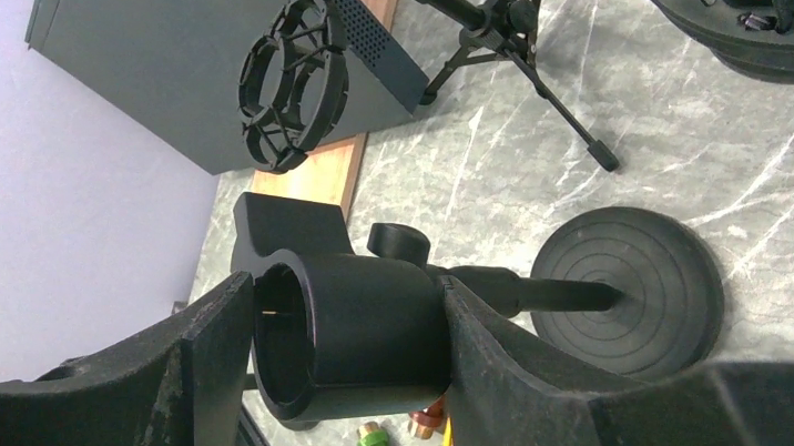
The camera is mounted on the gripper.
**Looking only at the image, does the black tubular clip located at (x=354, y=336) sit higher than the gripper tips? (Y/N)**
N

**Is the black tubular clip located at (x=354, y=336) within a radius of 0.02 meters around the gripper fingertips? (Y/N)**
N

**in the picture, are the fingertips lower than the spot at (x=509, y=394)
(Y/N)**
N

